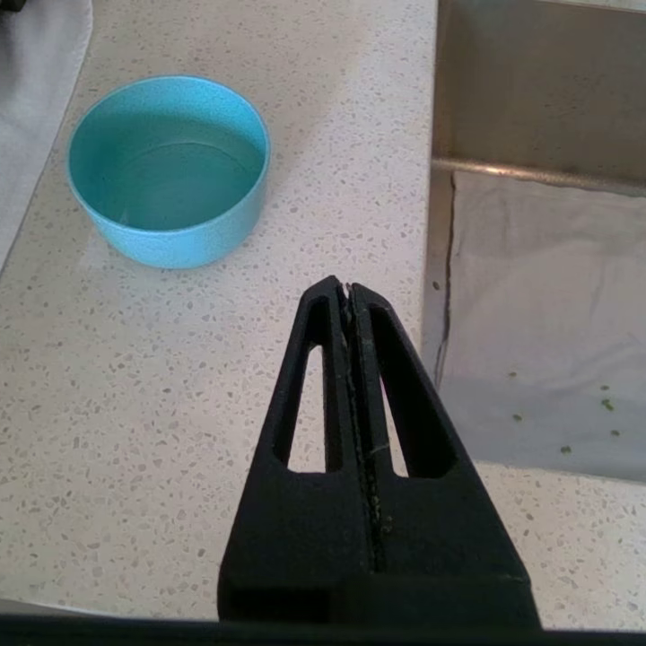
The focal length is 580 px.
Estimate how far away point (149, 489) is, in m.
0.293
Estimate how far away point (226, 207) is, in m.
0.350
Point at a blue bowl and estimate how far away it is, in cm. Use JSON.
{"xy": [168, 170], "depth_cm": 35.3}
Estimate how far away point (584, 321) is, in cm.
54.4
